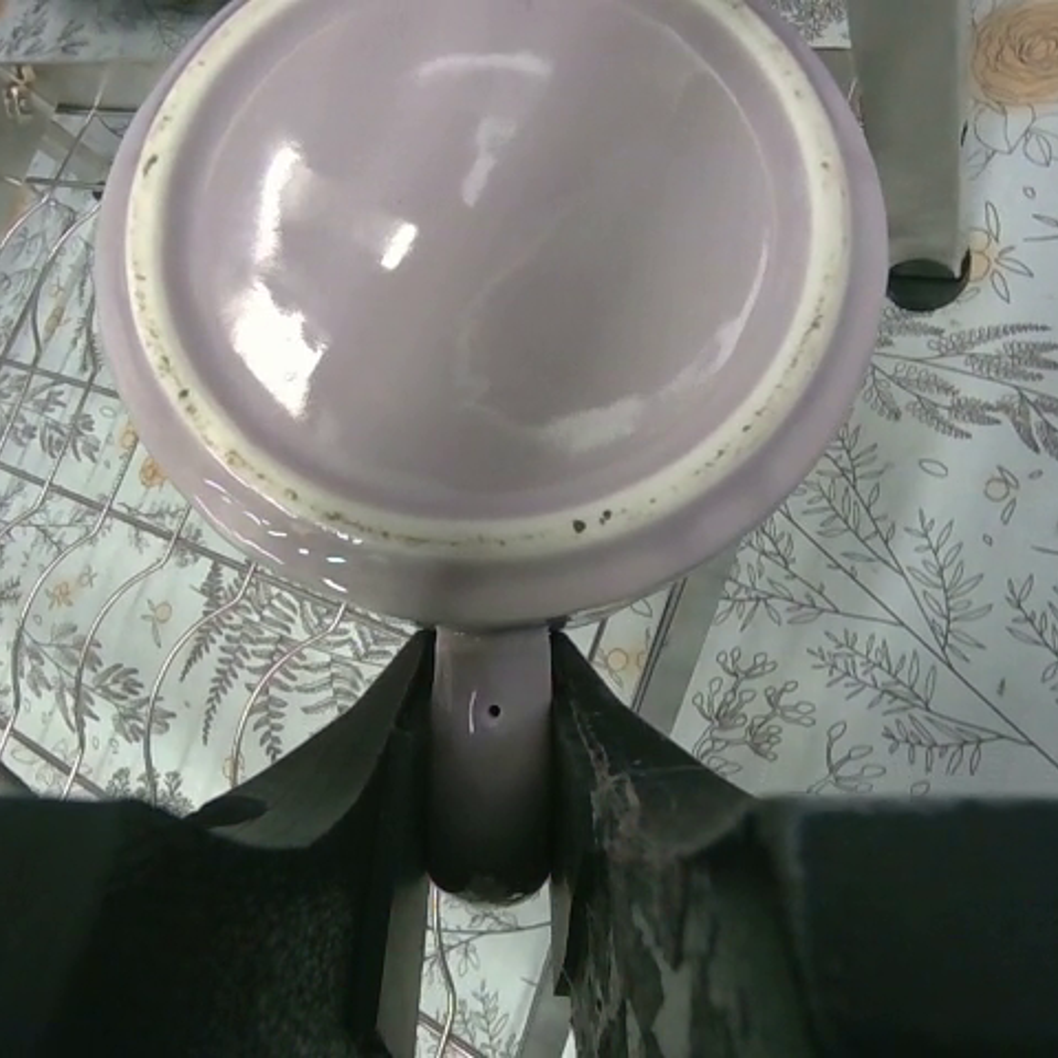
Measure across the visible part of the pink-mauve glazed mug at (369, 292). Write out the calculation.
Physical span ≈ 9.3 cm
Opposite edges: (128, 134), (739, 536)
Apparent span = √((739 − 128)² + (536 − 134)²) = 731 px
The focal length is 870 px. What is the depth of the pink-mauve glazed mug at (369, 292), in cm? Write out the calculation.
Depth = focal length × physical span / apparent span = 870 × 9.3 / 731 = 11.1 cm
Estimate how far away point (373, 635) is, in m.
0.30
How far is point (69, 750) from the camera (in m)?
0.35
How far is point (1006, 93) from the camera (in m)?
0.25
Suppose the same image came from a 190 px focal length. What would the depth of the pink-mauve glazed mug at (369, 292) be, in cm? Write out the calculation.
Depth = focal length × physical span / apparent span = 190 × 9.3 / 731 = 2.4 cm
